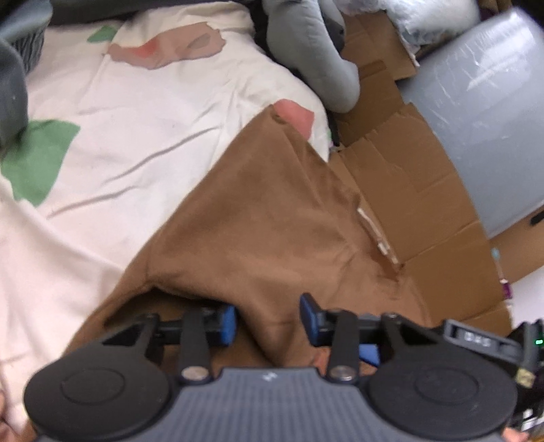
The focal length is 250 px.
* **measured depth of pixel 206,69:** 22.3 cm.
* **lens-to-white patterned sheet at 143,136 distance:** 16.1 cm.
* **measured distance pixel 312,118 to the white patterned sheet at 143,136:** 23.4 cm.
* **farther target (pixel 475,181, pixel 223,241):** Pixel 475,181.
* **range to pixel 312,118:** 31.3 cm.
